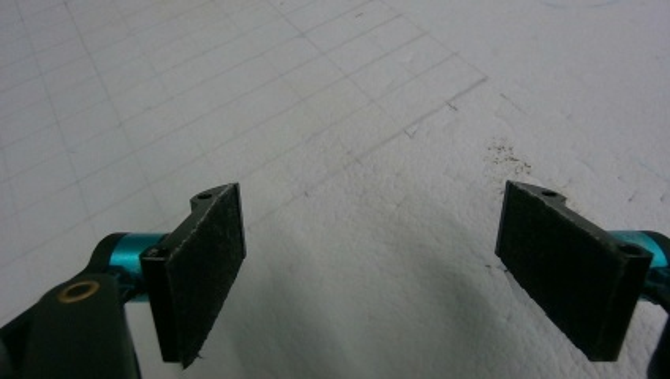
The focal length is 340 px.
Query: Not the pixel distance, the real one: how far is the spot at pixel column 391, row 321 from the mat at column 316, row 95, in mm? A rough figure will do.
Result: approx. 97 millimeters
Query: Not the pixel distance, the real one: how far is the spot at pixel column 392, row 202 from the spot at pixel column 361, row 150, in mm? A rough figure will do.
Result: approx. 25 millimeters
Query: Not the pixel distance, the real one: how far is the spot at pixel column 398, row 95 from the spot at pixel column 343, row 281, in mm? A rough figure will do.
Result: approx. 84 millimeters
